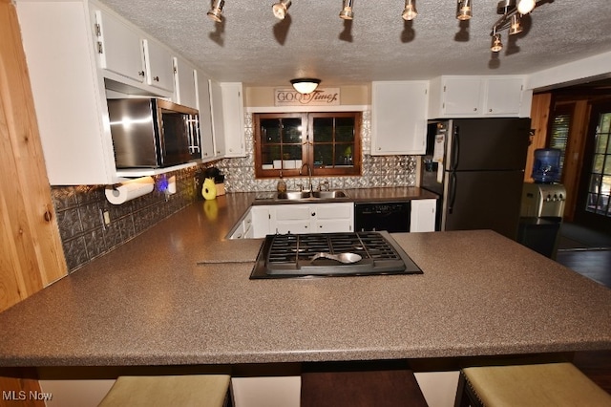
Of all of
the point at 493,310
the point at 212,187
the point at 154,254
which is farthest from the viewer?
the point at 212,187

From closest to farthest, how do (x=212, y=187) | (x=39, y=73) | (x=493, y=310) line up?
(x=493, y=310) < (x=39, y=73) < (x=212, y=187)

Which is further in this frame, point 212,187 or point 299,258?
point 212,187

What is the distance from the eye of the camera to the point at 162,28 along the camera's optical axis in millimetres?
1709

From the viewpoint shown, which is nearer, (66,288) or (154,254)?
(66,288)

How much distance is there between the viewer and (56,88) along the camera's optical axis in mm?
1336

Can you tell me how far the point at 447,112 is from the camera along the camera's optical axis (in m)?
3.18

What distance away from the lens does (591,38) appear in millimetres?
2004

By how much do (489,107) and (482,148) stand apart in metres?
0.45

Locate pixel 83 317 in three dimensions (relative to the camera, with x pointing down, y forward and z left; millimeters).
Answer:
(419, 1110, 814)

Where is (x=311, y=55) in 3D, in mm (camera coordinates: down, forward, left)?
(-1119, 2295, -47)

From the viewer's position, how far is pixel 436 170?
11.2 ft

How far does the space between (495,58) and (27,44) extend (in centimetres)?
305

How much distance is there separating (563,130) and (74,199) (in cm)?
697

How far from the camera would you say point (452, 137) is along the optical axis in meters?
3.13

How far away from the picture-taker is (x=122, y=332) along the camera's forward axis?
1021mm

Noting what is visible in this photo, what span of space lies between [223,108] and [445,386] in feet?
10.3

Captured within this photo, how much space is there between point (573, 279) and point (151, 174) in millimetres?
2041

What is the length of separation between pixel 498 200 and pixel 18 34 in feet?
12.9

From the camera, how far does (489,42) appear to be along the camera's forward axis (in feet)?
6.76

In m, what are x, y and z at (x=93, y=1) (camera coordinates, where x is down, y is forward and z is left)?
(-0.89, 1.33, 0.93)

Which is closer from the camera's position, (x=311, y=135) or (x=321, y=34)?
(x=321, y=34)

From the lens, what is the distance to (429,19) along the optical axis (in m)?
1.65
